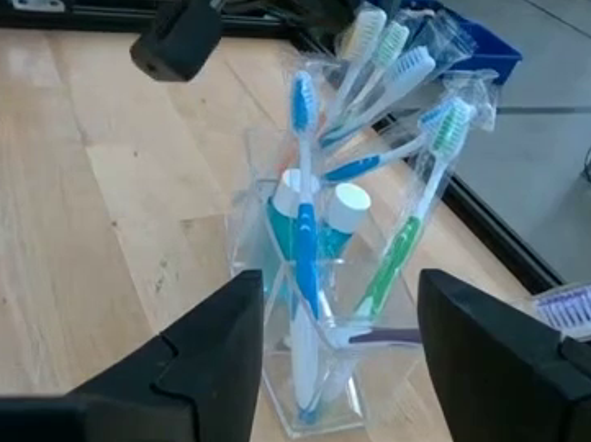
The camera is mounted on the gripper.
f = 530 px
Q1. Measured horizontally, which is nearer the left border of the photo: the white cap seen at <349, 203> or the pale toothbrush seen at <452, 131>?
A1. the white cap

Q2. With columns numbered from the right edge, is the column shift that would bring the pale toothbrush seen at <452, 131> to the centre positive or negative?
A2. positive

